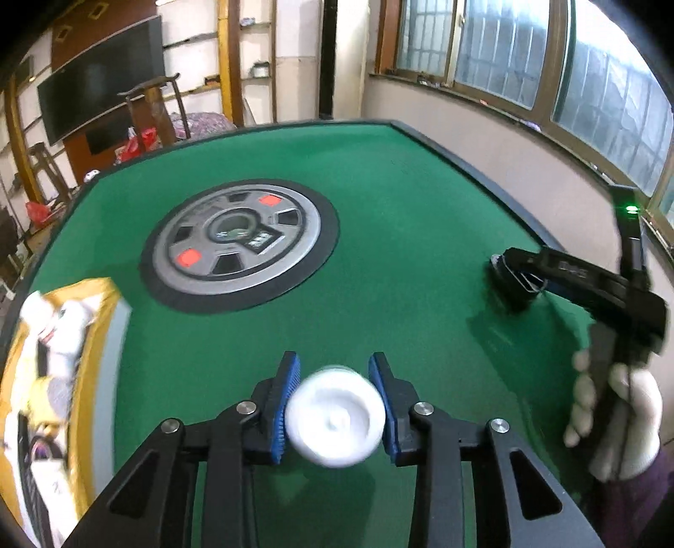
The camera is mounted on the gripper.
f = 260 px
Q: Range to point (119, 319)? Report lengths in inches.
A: 6.7in
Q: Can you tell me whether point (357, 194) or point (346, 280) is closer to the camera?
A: point (346, 280)
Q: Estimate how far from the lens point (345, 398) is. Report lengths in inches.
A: 3.2in
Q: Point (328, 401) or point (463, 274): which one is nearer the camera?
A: point (328, 401)
